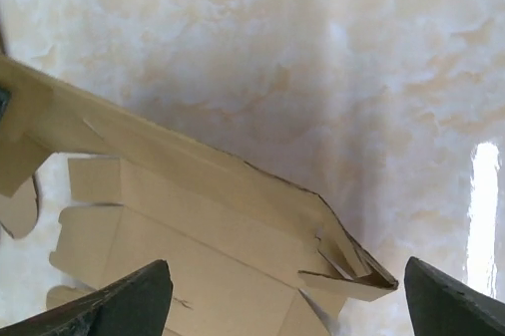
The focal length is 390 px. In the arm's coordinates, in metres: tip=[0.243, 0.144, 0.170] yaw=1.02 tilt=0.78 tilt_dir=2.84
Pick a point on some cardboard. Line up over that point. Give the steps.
Cardboard: pixel (15, 210)
Spot straight below the gripper: (340, 215)
Error right in the image ~ -0.309 m
Error up in the image ~ -0.005 m
Image right, in the arm's axes = (cos(yaw), sin(yaw)) = (cos(1.02), sin(1.02)) = (0.523, 0.852)
Image up, in the arm's axes = (-sin(yaw), cos(yaw)) = (-0.852, 0.523)
Move = error right * image right + error up * image up = -0.309 * (0.523, 0.852) + (-0.005) * (-0.852, 0.523) = (-0.157, -0.266) m
Goal = tip + move = (0.243, 0.144) + (-0.157, -0.266) = (0.086, -0.122) m
Length of the move = sqrt((-0.157)**2 + (-0.266)**2) = 0.309 m
Lined up before moving (within 0.02 m)? 0.309 >= 0.02, so no
